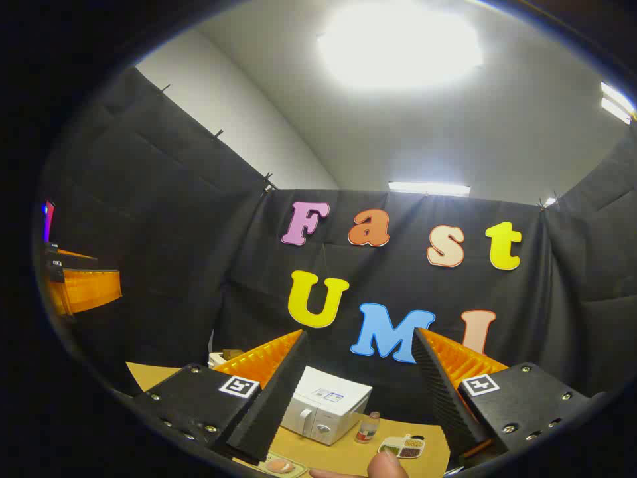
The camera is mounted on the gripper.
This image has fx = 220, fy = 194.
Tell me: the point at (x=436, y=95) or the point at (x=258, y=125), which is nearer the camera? The point at (x=436, y=95).
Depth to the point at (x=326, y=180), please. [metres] Around 3.22 m.
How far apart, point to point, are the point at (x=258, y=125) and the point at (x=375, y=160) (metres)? Around 1.69 m.
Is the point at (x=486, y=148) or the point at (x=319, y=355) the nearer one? The point at (x=319, y=355).
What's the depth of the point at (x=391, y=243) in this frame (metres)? Around 1.00 m.
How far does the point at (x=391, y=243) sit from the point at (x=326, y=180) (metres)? Around 2.48 m.
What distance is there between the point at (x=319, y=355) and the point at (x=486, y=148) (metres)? Around 2.78 m.
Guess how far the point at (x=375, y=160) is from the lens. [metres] Around 2.75 m.
